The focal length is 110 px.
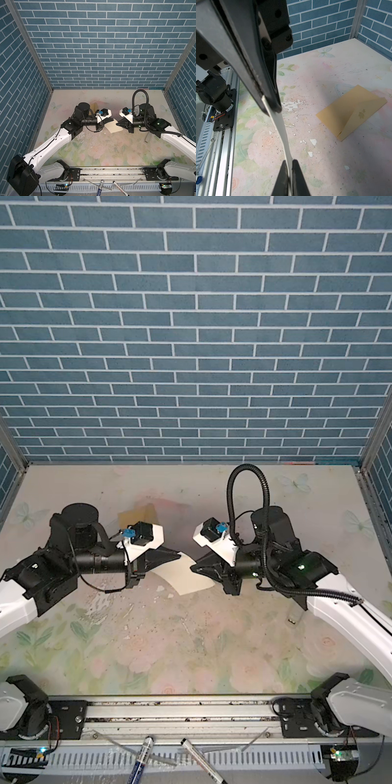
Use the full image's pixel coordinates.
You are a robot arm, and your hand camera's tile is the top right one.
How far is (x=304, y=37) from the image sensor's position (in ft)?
2.202

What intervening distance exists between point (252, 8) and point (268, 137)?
0.339 m

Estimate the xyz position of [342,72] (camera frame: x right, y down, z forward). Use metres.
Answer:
(0.218, -0.108, 0.517)

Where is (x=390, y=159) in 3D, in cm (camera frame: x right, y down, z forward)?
(24.4, 14.6, 28.7)

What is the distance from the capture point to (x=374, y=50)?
1.945 ft

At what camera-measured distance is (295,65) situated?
59.2cm

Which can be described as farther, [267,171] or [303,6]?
[303,6]

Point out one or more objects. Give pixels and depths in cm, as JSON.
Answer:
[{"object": "golden-tan envelope", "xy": [351, 110], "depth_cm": 38.8}]

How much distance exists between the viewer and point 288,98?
1.485ft

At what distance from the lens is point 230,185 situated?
28.0 centimetres

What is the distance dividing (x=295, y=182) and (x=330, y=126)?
31.4cm

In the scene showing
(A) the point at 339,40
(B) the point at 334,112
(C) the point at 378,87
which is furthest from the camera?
(A) the point at 339,40

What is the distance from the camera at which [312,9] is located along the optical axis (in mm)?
590

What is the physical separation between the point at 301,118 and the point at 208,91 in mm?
313

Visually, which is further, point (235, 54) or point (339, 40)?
point (339, 40)

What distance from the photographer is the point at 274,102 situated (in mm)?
69

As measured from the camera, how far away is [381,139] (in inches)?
12.59

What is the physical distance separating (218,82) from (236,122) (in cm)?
15.0
